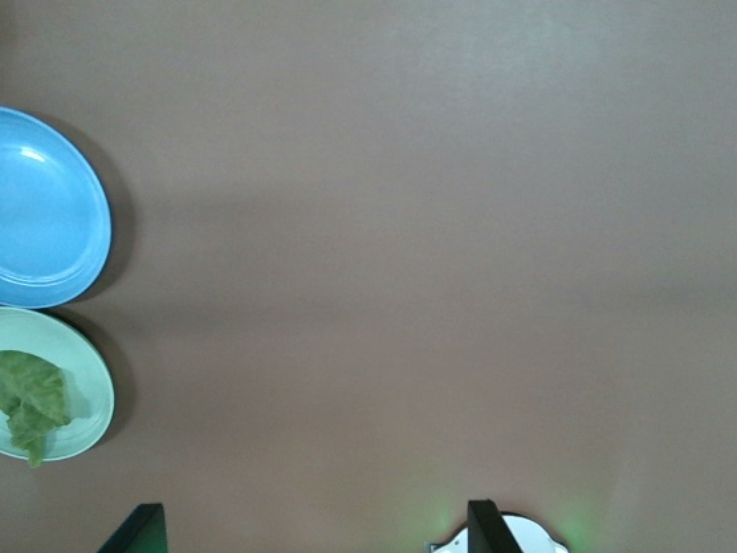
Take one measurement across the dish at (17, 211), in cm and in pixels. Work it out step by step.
Physical span ≈ 19.5 cm
Edges: (17, 112), (17, 305)
Apparent span = 305 − 112 = 193 px
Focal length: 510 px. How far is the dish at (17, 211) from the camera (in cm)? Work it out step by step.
Depth = focal length × physical span ÷ apparent span = 510 × 19.5 ÷ 193 = 51.5 cm
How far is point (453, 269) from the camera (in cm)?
55.2
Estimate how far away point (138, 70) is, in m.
0.475
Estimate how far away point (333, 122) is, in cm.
49.5
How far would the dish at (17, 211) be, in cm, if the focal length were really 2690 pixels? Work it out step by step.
Depth = focal length × physical span ÷ apparent span = 2690 × 19.5 ÷ 193 = 271.8 cm
